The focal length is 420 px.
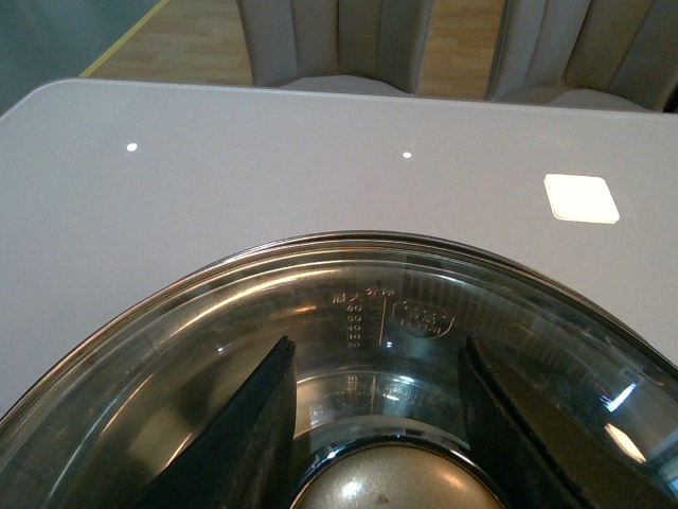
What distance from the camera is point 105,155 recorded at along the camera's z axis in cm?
47.3

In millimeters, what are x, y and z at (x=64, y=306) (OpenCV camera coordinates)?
(-222, 38, 340)

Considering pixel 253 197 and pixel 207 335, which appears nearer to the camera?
pixel 207 335

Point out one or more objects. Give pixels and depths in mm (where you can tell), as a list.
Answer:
- cream knob (392,491): 72 mm
- glass lid (350,276)

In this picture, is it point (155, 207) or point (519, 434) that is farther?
point (155, 207)

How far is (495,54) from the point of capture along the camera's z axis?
40.22 inches

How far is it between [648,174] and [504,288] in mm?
384

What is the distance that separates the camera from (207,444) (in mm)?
66

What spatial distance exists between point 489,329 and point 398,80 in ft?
3.53

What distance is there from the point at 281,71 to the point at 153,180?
832 mm

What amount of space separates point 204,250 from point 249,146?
157mm

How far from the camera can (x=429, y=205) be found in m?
0.41

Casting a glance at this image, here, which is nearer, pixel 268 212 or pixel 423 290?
pixel 423 290

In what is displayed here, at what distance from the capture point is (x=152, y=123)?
0.51 m

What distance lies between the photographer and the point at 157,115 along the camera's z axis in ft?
1.72

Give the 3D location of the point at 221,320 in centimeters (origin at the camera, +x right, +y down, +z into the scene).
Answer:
(-4.6, 2.4, 16.8)

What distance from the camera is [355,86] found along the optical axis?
45.78 inches

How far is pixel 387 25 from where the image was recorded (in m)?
1.06
